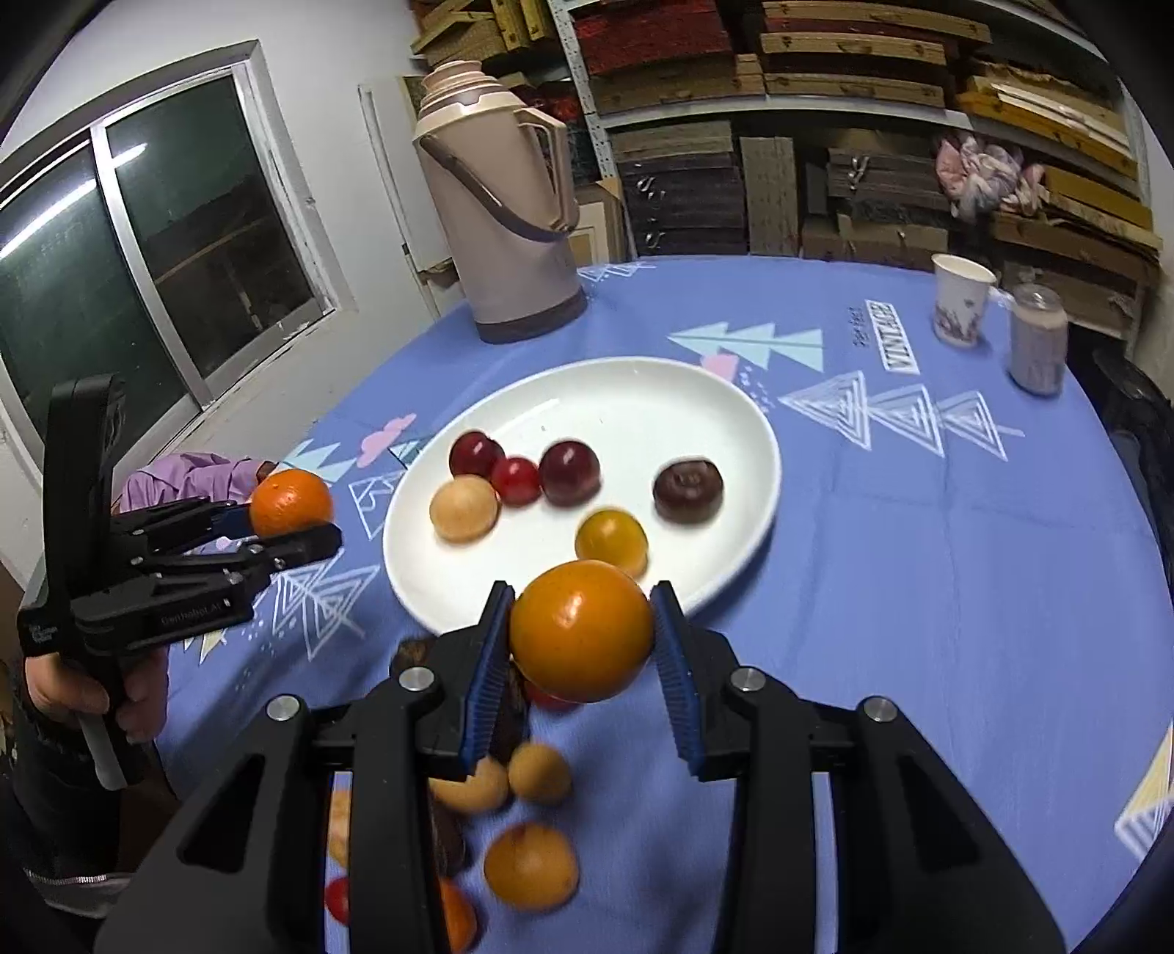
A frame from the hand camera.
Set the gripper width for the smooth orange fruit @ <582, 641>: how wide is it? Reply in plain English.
Width-wise, the smooth orange fruit @ <582, 641> comes in at 3.7 centimeters.
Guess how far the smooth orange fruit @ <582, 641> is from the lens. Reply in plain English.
The depth of the smooth orange fruit @ <582, 641> is 10.0 centimeters.
